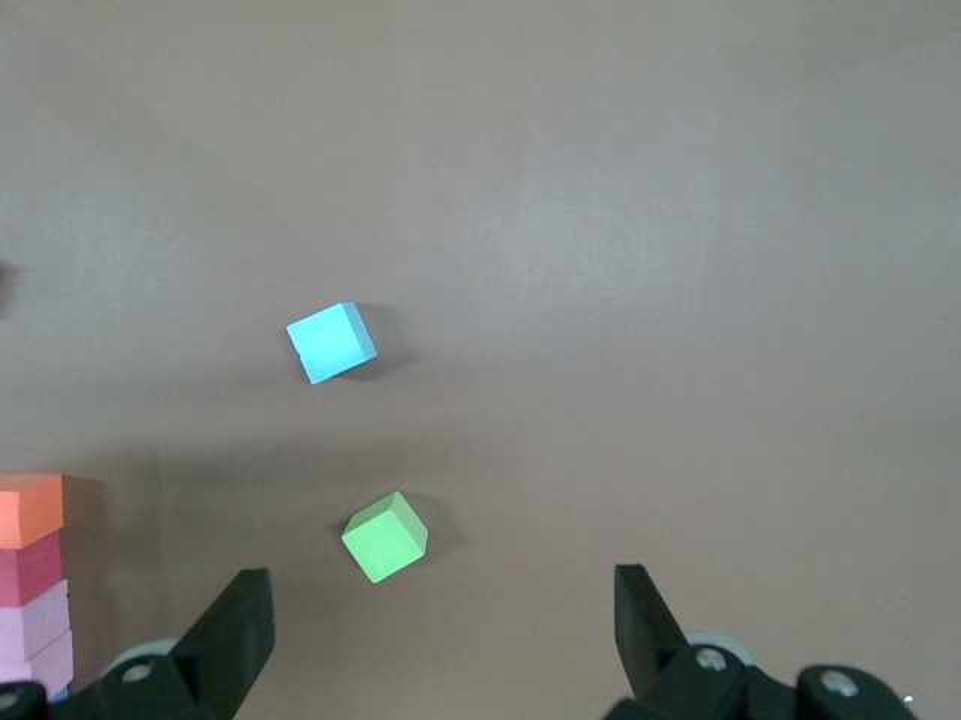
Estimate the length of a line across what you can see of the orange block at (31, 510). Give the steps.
Real span ≈ 7.3 cm
Endpoints: (31, 474), (31, 543)
Span in pixels = 543 - 474 = 69 px
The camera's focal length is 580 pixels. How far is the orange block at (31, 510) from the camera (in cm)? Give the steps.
Depth = focal length × real span / span in pixels = 580 × 7.3 / 69 = 61.4 cm
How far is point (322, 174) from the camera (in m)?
0.595
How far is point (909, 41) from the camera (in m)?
0.581
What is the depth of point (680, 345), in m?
0.615
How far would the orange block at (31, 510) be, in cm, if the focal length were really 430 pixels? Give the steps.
Depth = focal length × real span / span in pixels = 430 × 7.3 / 69 = 45.5 cm
